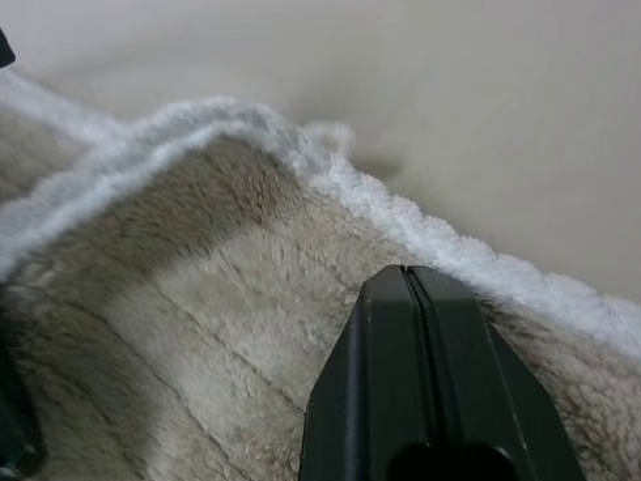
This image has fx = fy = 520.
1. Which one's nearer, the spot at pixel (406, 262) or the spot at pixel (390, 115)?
spot at pixel (406, 262)
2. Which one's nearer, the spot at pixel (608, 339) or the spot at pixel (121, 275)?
spot at pixel (608, 339)
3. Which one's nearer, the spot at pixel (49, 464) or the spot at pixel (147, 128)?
spot at pixel (49, 464)
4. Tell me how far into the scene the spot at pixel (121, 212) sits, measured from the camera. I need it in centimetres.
10.7
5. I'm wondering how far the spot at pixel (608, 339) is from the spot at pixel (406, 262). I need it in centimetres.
3.7
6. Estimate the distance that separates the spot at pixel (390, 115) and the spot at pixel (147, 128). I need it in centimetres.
7.0
